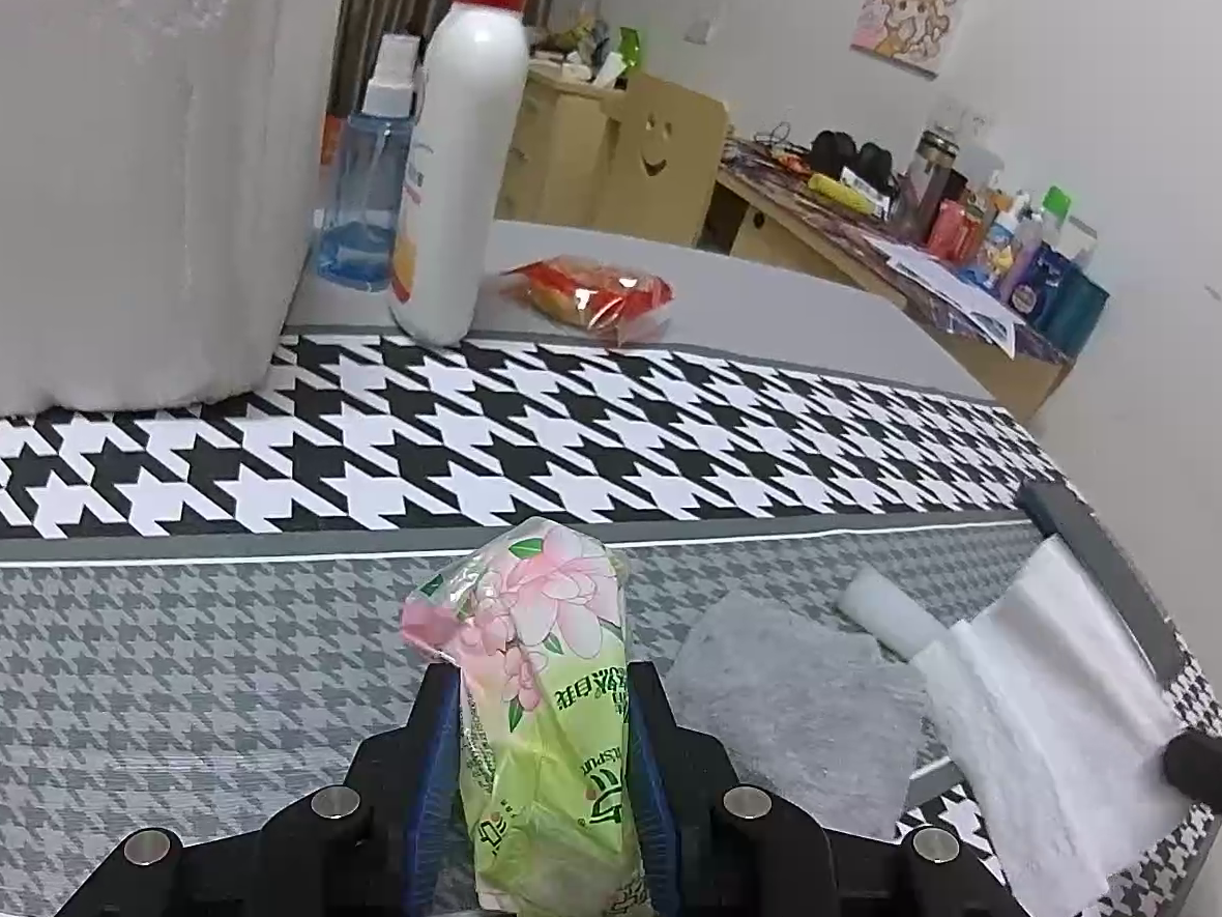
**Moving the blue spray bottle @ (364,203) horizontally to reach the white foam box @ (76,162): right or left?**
Left.

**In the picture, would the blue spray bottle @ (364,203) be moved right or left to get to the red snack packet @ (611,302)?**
Right.

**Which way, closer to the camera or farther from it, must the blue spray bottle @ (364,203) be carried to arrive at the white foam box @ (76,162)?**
Closer.

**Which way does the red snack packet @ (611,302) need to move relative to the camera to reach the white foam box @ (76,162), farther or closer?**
Closer.

